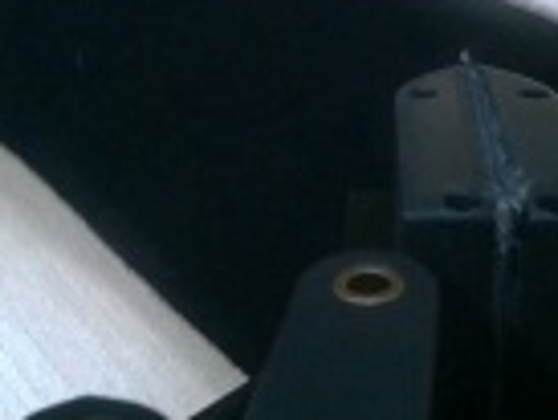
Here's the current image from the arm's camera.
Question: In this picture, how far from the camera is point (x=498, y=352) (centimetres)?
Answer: About 8.1 cm.

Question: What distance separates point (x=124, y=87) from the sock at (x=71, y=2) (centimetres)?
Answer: About 2.6 cm.

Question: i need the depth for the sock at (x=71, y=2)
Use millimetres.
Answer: About 187 mm.

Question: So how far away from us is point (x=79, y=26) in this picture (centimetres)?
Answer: About 18.4 cm.

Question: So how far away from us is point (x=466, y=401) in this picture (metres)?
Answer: About 0.083 m.

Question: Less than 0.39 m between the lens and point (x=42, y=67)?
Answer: Yes.

